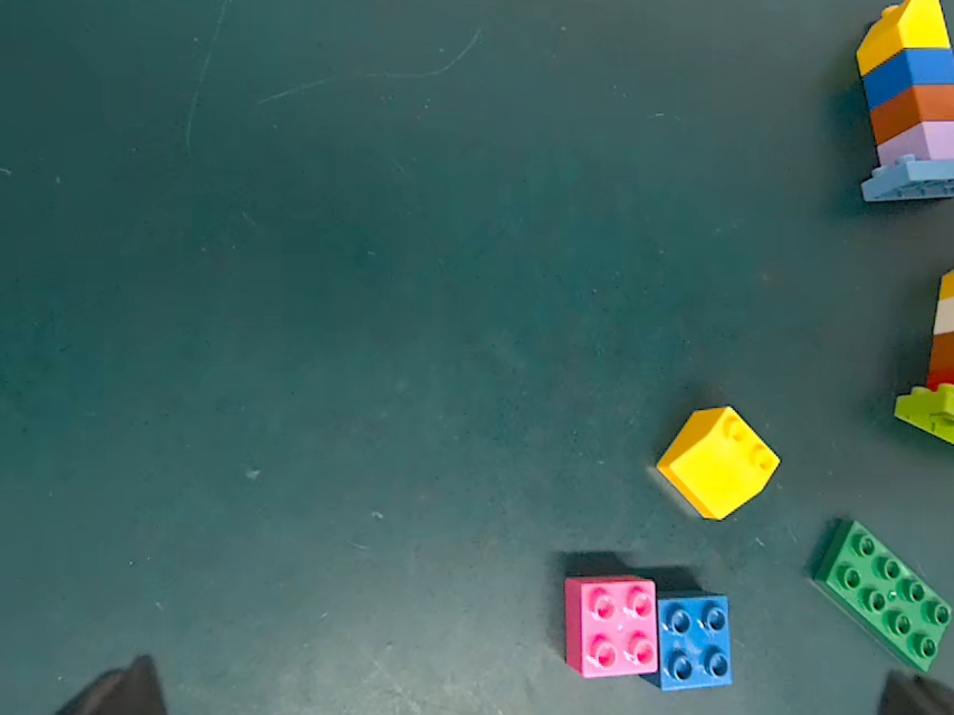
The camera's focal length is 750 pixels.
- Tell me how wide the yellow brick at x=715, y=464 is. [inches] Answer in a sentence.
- The true width of the yellow brick at x=715, y=464 is 1.5 in.
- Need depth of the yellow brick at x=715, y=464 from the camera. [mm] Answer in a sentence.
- From the viewpoint of this photo, the yellow brick at x=715, y=464 is 309 mm away.
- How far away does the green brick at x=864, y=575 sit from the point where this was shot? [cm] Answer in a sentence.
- In this image, the depth of the green brick at x=864, y=575 is roughly 33.4 cm.
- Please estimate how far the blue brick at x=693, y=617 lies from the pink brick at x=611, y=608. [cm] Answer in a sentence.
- The distance of the blue brick at x=693, y=617 from the pink brick at x=611, y=608 is about 3.8 cm.
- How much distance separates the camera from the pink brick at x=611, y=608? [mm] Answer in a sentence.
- In camera coordinates, the pink brick at x=611, y=608 has a depth of 293 mm.
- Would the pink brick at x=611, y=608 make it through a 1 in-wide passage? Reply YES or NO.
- NO.
